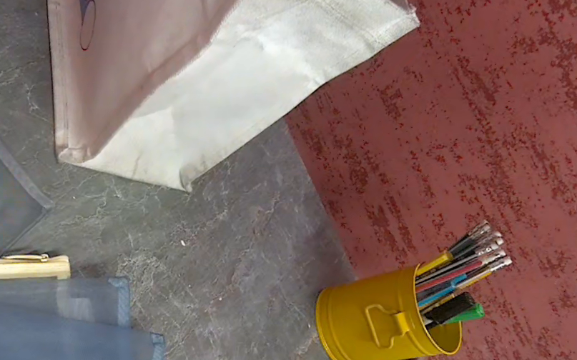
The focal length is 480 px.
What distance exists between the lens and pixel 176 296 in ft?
1.408

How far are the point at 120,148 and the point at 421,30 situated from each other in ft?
1.360

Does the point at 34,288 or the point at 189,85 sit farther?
the point at 189,85

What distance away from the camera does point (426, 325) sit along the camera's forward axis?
1.793 ft

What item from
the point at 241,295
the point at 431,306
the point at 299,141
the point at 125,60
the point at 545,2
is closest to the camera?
the point at 125,60

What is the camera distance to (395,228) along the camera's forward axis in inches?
28.86

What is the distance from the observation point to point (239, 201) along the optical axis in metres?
0.552

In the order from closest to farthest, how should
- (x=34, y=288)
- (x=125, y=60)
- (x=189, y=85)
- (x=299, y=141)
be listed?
(x=34, y=288)
(x=125, y=60)
(x=189, y=85)
(x=299, y=141)

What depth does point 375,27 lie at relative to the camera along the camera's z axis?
1.195 ft

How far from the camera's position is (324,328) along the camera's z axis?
0.578 meters

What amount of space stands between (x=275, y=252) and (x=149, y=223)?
0.182m

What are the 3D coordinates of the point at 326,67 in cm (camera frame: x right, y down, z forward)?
(2.2, -7.7, 39.5)

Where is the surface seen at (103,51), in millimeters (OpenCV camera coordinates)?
(-144, -96, 365)

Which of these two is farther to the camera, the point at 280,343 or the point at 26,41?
the point at 280,343

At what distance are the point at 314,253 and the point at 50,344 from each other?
1.282 ft

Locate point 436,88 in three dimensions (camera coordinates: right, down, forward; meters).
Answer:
(0.162, -0.097, 0.675)

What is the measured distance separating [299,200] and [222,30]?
363mm

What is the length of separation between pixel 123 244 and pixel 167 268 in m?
0.051

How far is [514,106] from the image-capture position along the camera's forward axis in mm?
647

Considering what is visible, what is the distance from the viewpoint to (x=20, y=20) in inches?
15.59

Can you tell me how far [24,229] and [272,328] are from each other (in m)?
0.286

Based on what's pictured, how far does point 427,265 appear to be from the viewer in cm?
56.1

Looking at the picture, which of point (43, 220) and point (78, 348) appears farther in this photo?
point (43, 220)
